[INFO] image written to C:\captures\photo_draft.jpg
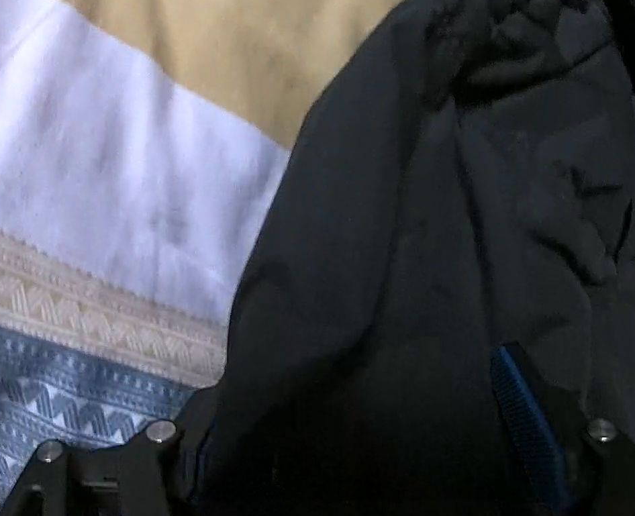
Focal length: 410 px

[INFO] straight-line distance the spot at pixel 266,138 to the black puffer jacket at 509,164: 0.078 m
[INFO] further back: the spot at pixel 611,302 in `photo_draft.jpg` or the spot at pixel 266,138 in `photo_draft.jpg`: the spot at pixel 611,302 in `photo_draft.jpg`
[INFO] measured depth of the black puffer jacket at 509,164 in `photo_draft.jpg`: 0.122 m
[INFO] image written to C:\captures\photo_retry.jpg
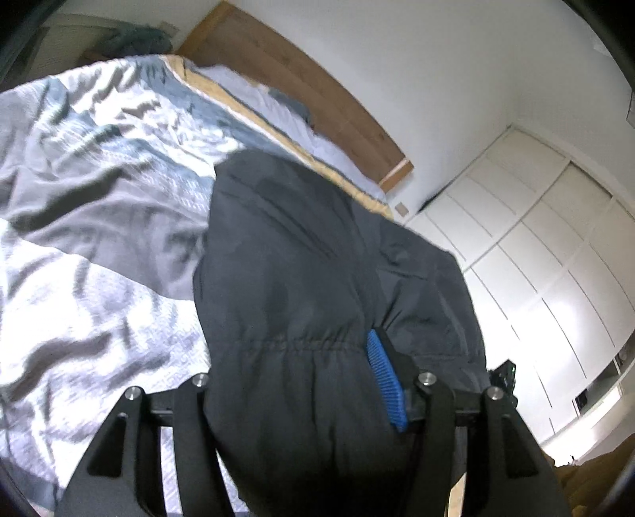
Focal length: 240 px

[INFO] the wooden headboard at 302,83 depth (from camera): 1.166 m
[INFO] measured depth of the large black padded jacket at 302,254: 0.119 m
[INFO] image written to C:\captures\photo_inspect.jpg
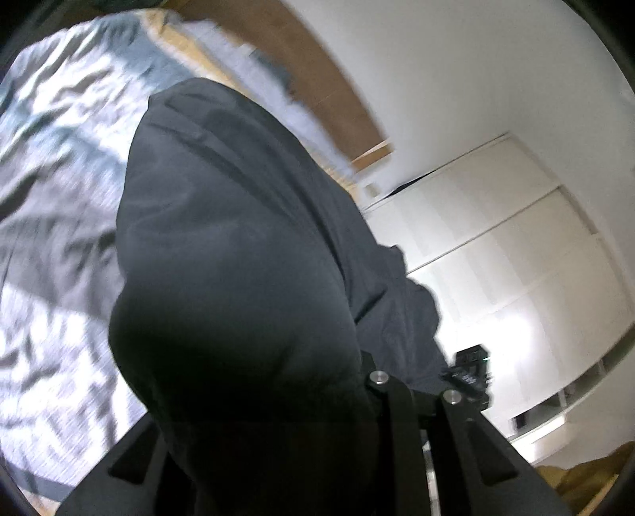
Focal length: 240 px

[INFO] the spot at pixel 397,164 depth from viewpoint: 1.849 m
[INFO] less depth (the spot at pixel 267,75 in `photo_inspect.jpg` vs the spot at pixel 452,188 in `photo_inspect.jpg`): the spot at pixel 267,75 in `photo_inspect.jpg`
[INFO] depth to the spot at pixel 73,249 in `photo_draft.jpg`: 0.086 m
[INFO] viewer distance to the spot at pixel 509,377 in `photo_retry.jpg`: 0.299 m
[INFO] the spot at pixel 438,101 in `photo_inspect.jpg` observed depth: 1.349 m
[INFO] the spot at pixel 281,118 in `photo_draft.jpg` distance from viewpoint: 0.113 m
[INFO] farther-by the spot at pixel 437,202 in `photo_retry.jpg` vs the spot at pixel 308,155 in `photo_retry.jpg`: 0.859 m
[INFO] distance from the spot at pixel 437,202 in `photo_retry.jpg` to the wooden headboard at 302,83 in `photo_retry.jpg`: 1.600 m
